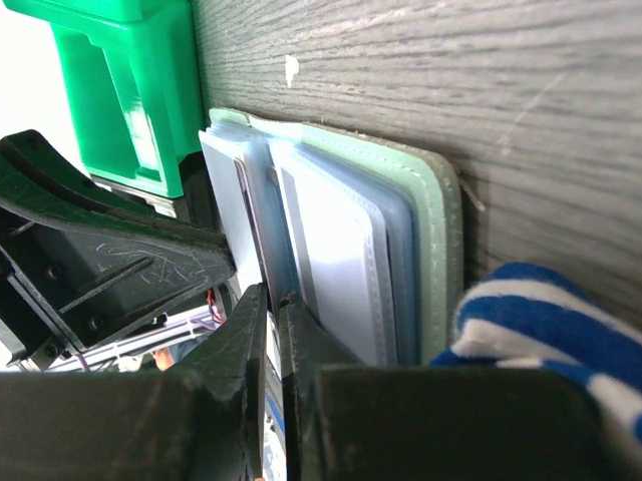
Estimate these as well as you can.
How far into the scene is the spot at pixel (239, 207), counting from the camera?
5.8 inches
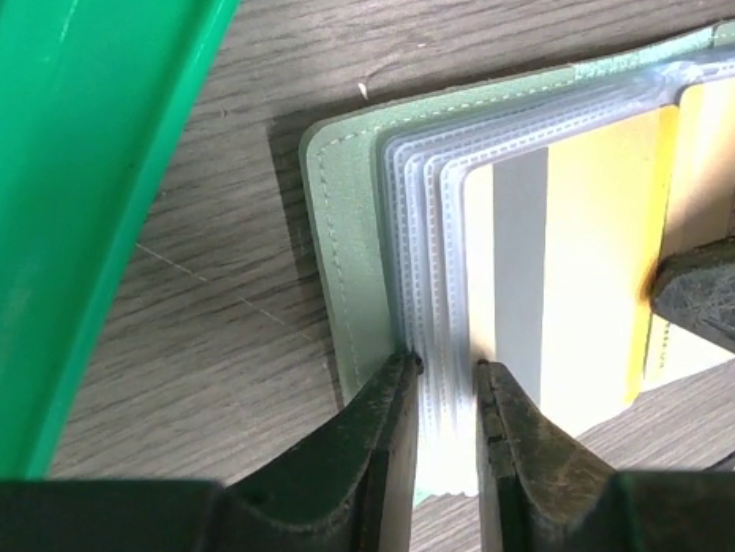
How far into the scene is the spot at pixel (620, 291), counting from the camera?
6.2 inches
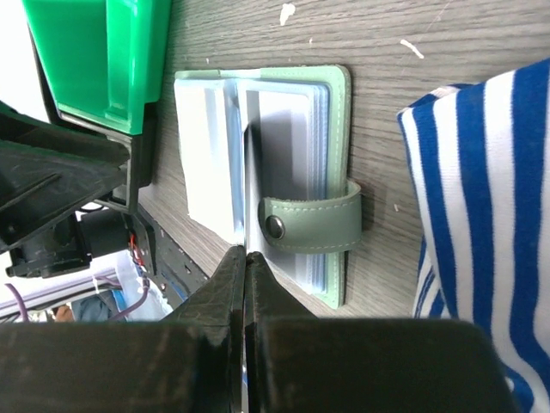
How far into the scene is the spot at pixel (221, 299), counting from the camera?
3.5 inches
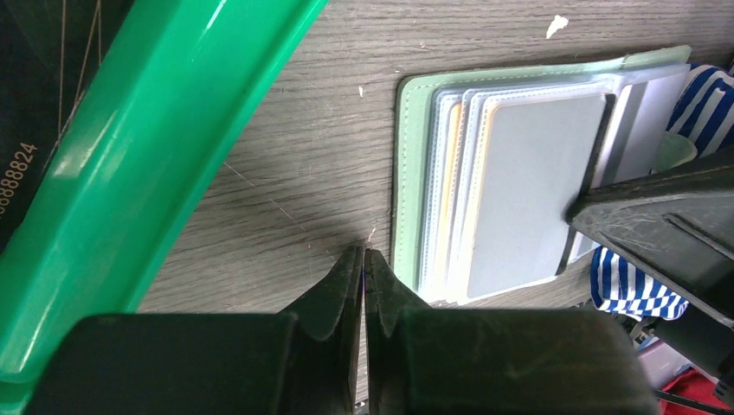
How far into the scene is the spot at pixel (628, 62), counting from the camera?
6.4 inches
